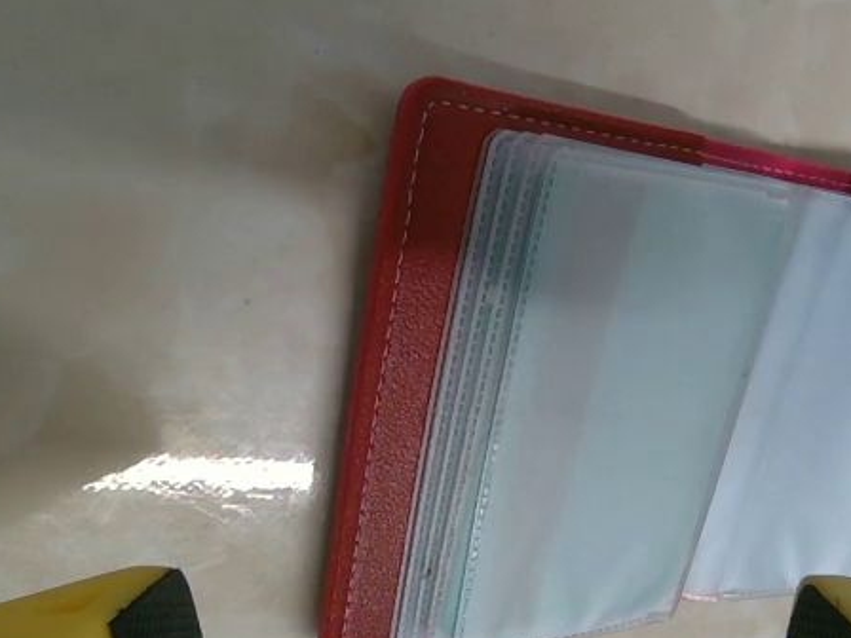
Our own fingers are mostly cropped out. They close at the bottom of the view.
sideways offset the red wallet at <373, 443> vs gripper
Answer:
Around 1.9 centimeters to the left.
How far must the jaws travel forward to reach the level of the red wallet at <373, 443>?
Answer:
That'd be 3.0 centimeters.
